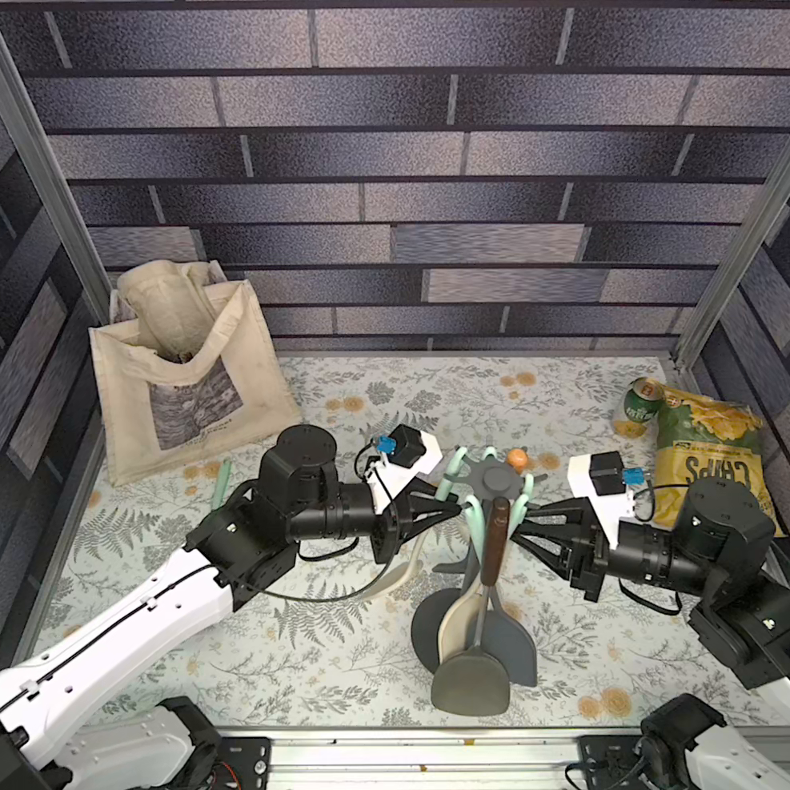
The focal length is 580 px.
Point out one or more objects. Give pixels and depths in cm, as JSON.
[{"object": "green drink can", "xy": [645, 395], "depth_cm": 102.2}]
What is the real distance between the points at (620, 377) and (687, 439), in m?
0.24
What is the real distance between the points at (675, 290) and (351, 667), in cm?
93.0
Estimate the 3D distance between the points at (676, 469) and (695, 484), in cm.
50.9
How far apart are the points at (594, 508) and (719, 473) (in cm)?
56.8
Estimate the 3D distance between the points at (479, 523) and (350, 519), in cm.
12.9
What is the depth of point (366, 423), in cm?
112.6
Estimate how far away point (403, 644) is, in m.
0.86
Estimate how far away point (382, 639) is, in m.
0.86
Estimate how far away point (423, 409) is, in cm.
114.8
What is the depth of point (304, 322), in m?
1.22
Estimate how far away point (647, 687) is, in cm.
82.0
